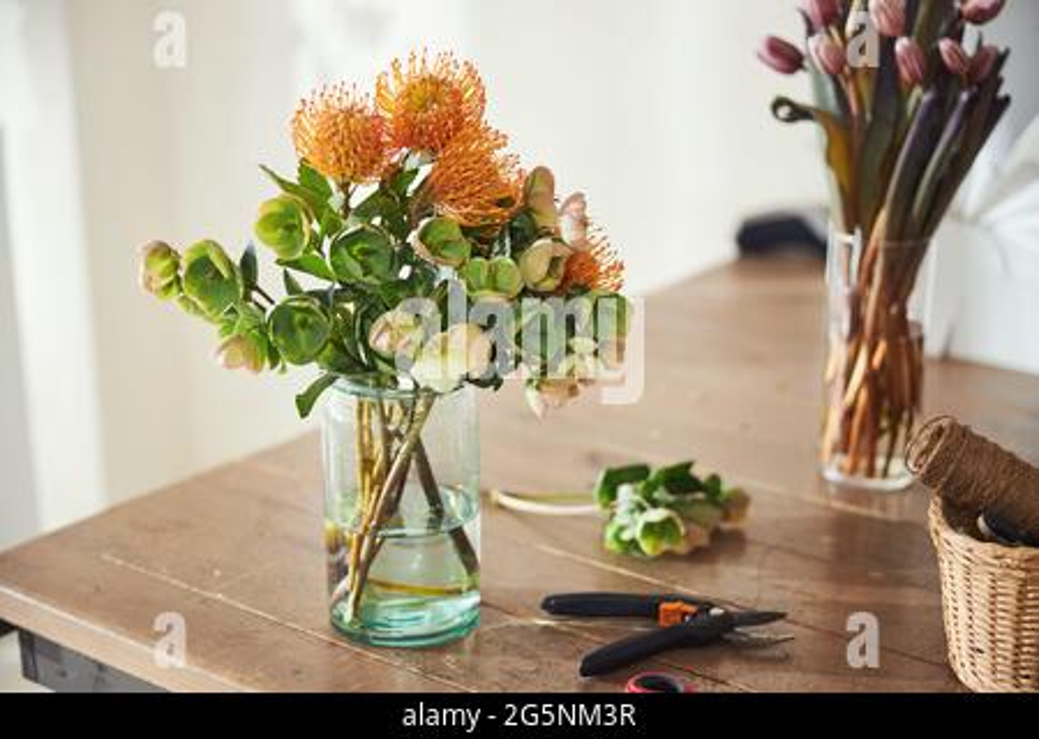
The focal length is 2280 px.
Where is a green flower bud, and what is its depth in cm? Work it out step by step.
Location: (453, 359)
Opposite edges: (416, 379), (488, 338)
Span in pixels = sqrt((488 - 416)^2 + (379 - 338)^2) = 83 px
Actual span: about 5.6 cm
Distance = focal length * actual span / span in pixels = 2280 * 5.6 / 83 = 153.8 cm
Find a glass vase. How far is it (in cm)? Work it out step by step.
Location: (402, 513)
Opposite edges: (395, 391), (407, 645)
Span in pixels = sqrt((407 - 395)^2 + (645 - 391)^2) = 254 px
Actual span: about 18.5 cm
Distance = focal length * actual span / span in pixels = 2280 * 18.5 / 254 = 166.1 cm
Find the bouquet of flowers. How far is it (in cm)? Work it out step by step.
Location: (409, 275)
Opposite edges: (155, 294), (608, 243)
Span in pixels = sqrt((608 - 155)^2 + (294 - 243)^2) = 456 px
Actual span: about 31.4 cm
Distance = focal length * actual span / span in pixels = 2280 * 31.4 / 456 = 157.0 cm
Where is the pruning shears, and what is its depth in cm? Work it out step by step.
Location: (670, 620)
Opposite edges: (541, 606), (790, 636)
Span in pixels = sqrt((790 - 541)^2 + (636 - 606)^2) = 251 px
Actual span: about 18.6 cm
Distance = focal length * actual span / span in pixels = 2280 * 18.6 / 251 = 169.0 cm
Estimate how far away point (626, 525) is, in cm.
183.4
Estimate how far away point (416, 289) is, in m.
1.573
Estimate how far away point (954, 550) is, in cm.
159.7
